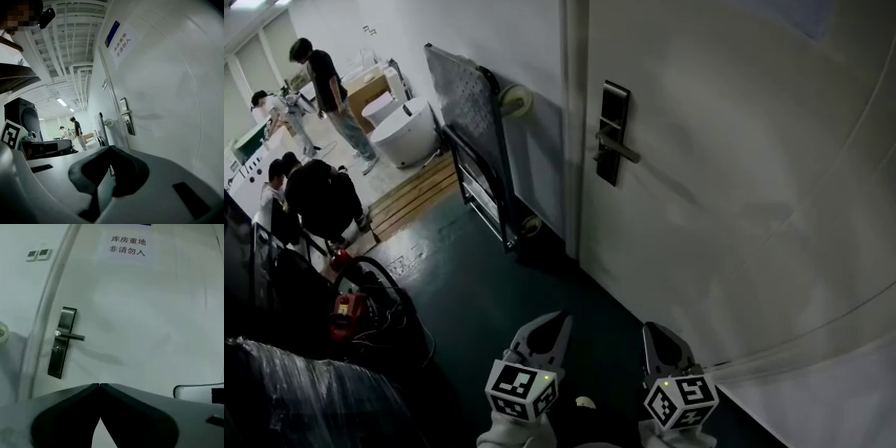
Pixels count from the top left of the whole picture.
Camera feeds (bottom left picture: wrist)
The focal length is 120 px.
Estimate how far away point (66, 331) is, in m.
0.525
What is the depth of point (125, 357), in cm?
47.2
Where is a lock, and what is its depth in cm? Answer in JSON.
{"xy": [62, 342], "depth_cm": 52.2}
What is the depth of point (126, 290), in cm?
51.4
